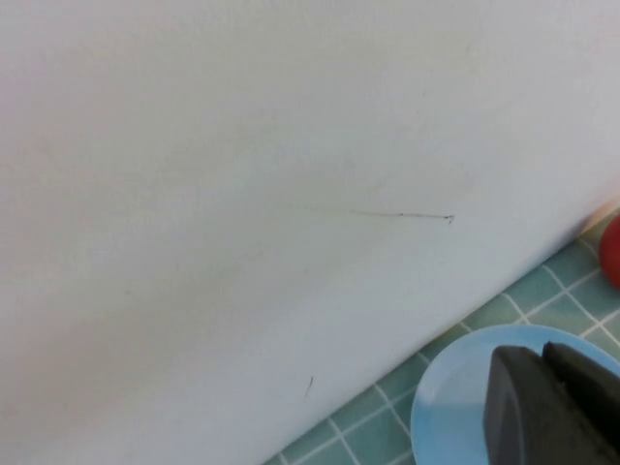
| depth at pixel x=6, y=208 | 16.0 centimetres |
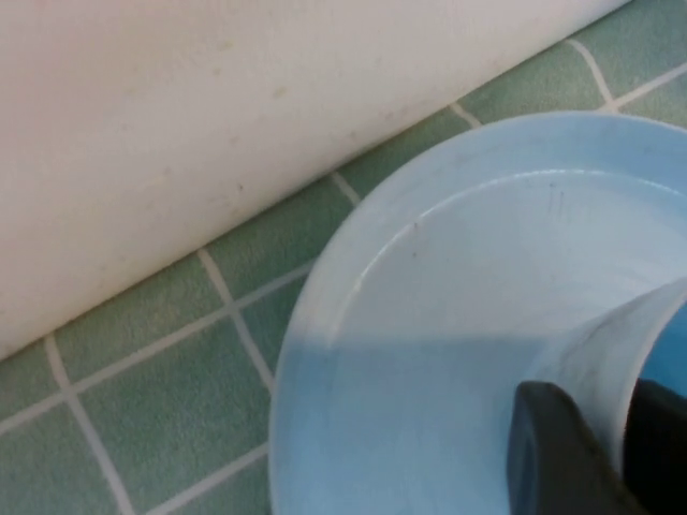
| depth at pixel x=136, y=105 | 15.5 centimetres |
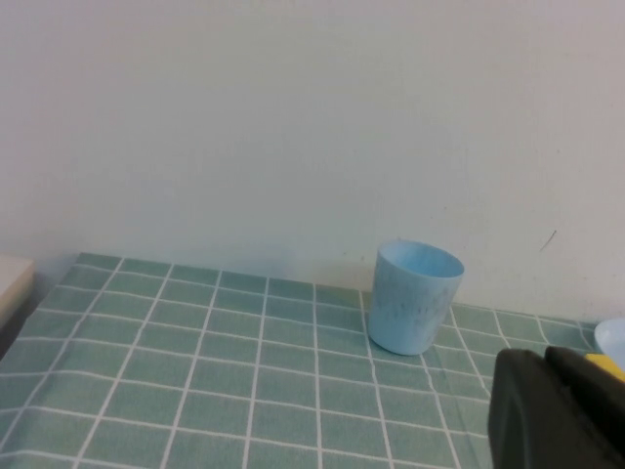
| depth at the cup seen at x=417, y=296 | 50.0 centimetres |
